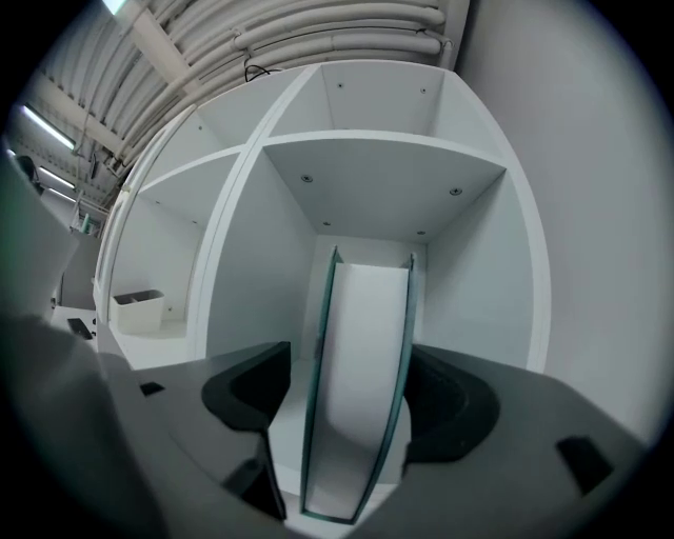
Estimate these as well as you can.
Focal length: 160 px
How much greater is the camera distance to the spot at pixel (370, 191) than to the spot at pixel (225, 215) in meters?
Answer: 0.069
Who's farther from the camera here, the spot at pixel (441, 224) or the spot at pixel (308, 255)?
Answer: spot at pixel (308, 255)
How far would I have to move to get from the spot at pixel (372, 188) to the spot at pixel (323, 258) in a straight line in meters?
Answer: 0.195
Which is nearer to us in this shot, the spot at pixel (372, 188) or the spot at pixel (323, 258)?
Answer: spot at pixel (372, 188)
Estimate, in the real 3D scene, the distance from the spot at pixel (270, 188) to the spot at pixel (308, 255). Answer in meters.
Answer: 0.163
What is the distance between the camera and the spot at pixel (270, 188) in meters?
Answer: 0.165
